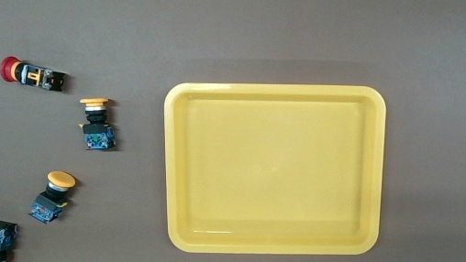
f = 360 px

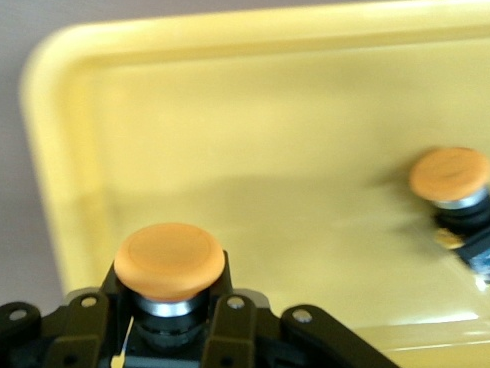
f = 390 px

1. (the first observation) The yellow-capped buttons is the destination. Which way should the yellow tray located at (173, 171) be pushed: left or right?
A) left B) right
A
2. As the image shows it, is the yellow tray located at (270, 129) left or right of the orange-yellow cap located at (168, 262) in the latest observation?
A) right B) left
A
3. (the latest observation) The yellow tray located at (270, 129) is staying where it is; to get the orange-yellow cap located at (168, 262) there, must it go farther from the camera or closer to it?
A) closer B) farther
B
